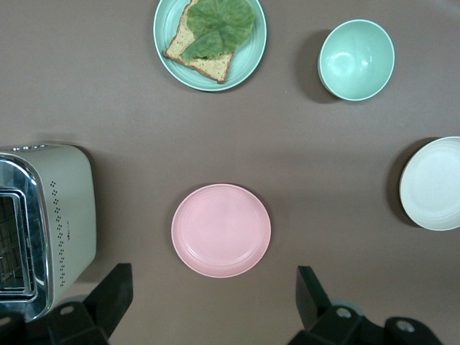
Suppose a hand presses on the camera-view left side of the toaster and shoves it sideways; will the toaster go toward the gripper or away from the gripper? Answer: toward the gripper
Which of right or left would make the claim 'the toaster isn't on the gripper's ___' a lie, judging by the camera view? Answer: left
